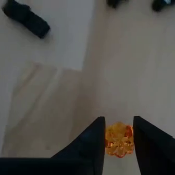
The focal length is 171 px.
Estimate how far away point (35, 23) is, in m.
0.118
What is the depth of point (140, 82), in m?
0.139
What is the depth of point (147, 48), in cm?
14.1
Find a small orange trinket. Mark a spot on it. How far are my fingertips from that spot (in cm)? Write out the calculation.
Where the fingertips would meet: pixel (117, 123), depth ≈ 10.9 cm
Small orange trinket: pixel (119, 140), depth ≈ 9.8 cm
Forward = object depth - fingertip depth = 9.8 - 10.9 = -1.1 cm
Right of the fingertips ≈ 0.0 cm
Down from the fingertips ≈ 0.8 cm
Distance = √(forward² + right² + down²) = √((-1.1)² + 0.0² + 0.8²) = 1.4 cm
